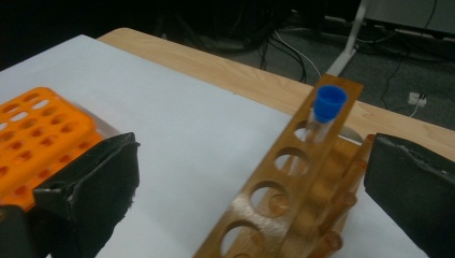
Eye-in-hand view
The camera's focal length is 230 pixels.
the blue cap distance from viewpoint (inches): 5
